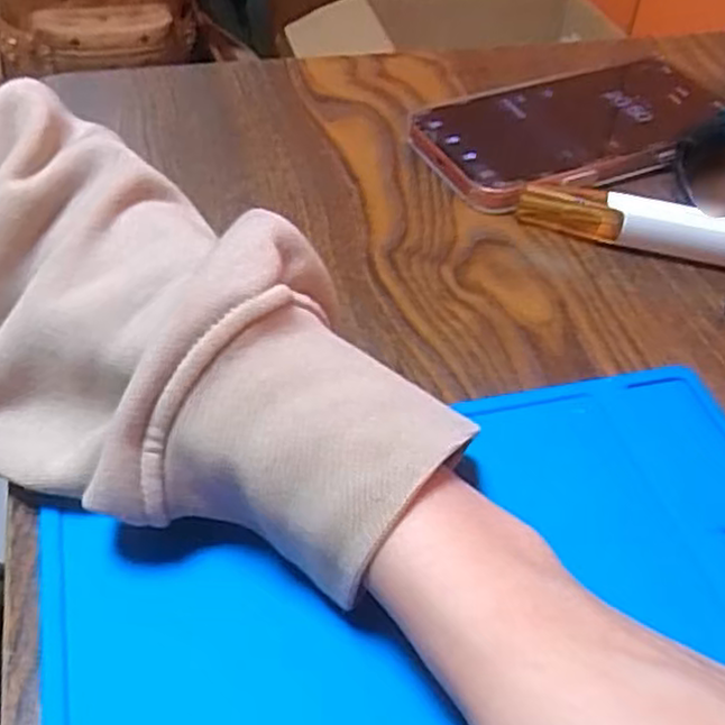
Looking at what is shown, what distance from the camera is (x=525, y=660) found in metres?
0.170

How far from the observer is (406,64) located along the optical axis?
0.469 metres

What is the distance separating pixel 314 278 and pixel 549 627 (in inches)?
4.84

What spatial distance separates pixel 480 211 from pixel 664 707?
248 mm

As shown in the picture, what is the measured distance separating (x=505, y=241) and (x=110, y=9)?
0.743 m

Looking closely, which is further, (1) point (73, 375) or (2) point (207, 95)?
(2) point (207, 95)

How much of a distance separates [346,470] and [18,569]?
0.106 metres

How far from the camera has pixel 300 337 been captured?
0.713 ft

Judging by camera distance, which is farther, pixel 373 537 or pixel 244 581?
pixel 244 581

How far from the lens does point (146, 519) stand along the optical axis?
0.213m

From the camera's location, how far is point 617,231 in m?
0.347

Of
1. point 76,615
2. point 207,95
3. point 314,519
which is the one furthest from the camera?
point 207,95

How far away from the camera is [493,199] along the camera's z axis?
14.31 inches

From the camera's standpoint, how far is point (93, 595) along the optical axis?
0.723 ft

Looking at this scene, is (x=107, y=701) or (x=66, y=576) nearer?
(x=107, y=701)

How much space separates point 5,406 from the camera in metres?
0.243

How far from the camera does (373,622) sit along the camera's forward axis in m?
0.217

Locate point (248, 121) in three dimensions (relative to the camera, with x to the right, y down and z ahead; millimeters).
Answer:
(-57, -120, 414)

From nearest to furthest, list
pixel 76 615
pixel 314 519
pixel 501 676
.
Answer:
pixel 501 676 < pixel 314 519 < pixel 76 615

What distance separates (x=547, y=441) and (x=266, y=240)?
0.120 m

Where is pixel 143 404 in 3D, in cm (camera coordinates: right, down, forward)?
(-5.5, 1.1, 20.1)

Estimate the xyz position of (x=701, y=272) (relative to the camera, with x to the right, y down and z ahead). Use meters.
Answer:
(0.145, -0.038, 0.343)
